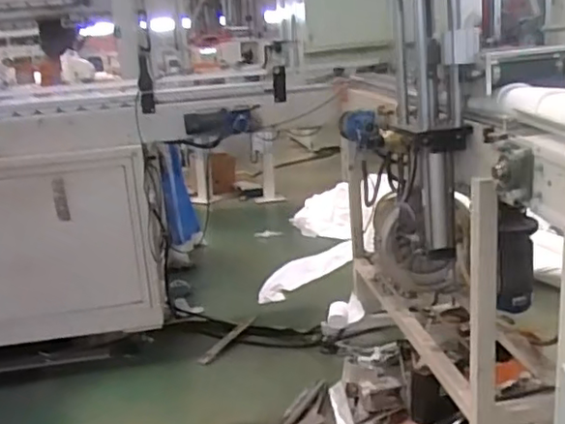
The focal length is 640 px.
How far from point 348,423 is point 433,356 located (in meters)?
0.462

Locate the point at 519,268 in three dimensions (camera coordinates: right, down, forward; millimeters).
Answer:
(565, 135, 1533)

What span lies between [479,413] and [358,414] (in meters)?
0.696

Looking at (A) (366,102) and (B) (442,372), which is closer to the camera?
(B) (442,372)

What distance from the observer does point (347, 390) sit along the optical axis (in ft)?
7.000

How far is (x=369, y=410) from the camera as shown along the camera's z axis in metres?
2.038

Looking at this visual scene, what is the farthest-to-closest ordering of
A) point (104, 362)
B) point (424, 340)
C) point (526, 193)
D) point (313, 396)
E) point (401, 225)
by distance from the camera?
point (104, 362) → point (313, 396) → point (401, 225) → point (424, 340) → point (526, 193)

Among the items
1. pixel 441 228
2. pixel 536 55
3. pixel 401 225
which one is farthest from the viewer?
pixel 401 225

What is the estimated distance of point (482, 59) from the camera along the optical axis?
1290 mm

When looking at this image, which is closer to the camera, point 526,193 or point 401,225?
point 526,193

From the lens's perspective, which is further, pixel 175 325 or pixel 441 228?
pixel 175 325

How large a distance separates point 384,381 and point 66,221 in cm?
144.7

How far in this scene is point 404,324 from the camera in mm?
1808

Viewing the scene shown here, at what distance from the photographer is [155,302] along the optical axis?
266.9cm

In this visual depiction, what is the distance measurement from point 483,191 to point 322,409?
43.36 inches

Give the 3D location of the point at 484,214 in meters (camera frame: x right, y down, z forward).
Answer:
(0.395, 0.005, 1.257)

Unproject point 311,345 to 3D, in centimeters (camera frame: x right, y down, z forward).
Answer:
(11.7, 54.6, 262.6)

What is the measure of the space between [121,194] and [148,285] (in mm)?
391

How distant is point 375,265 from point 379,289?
0.097 metres

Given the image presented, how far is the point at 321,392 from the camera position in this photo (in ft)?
7.058

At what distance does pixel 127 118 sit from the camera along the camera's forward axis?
2609 mm

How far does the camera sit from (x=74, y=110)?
270.4 centimetres

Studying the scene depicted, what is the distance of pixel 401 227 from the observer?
193.3 cm
